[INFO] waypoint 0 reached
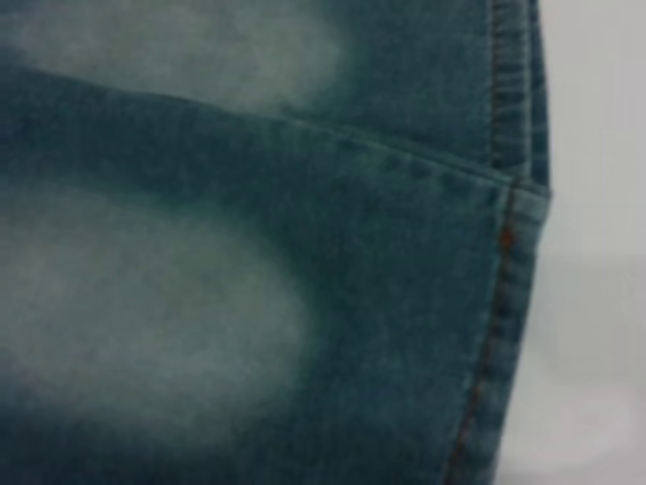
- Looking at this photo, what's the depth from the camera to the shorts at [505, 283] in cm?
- The depth is 24.8 centimetres.
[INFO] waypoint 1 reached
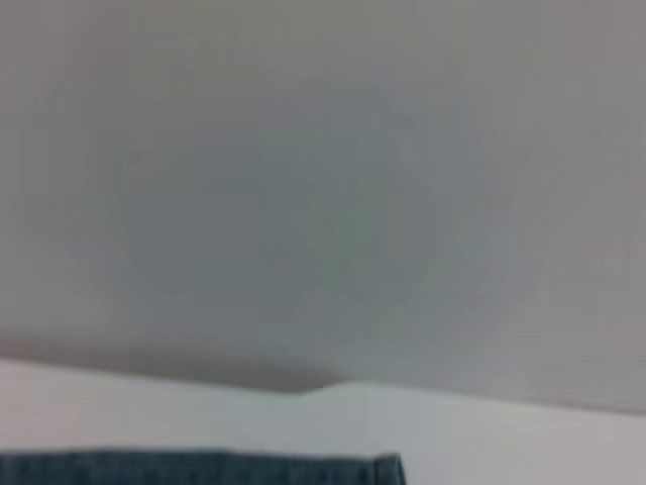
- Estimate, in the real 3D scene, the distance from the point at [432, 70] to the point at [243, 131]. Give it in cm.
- The distance is about 12.4 centimetres.
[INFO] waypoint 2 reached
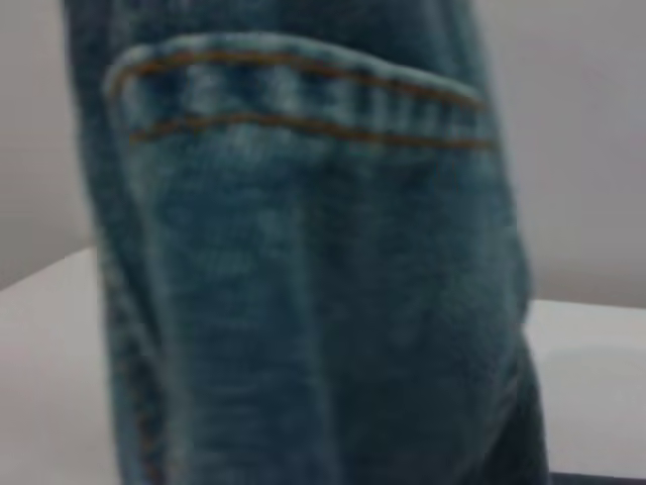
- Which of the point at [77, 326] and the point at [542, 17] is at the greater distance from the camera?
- The point at [77, 326], by depth.
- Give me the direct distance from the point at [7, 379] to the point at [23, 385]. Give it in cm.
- Close to 2.2 centimetres.
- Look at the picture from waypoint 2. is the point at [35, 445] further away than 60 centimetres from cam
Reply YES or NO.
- NO.
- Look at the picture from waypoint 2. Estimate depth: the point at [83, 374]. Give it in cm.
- The camera is 42.2 centimetres from the point at [83, 374].
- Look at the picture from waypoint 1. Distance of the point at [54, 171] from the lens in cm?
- The camera is 43.2 centimetres from the point at [54, 171].
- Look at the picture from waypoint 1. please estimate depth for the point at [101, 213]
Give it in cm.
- I'd say 44.6 centimetres.
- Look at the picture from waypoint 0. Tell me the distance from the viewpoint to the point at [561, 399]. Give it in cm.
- Roughly 23.6 centimetres from the viewpoint.
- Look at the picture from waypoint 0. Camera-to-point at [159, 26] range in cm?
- About 29.9 centimetres from the camera.
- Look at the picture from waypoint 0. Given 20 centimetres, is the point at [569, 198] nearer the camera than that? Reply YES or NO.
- NO.
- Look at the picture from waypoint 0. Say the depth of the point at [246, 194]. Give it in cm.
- Around 26.0 centimetres.
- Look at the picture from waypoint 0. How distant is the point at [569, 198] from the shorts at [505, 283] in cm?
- Looks like 5.2 centimetres.
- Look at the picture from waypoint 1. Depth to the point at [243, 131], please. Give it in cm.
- 39.1 centimetres or so.
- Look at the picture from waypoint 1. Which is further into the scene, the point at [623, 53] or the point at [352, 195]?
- The point at [352, 195] is more distant.
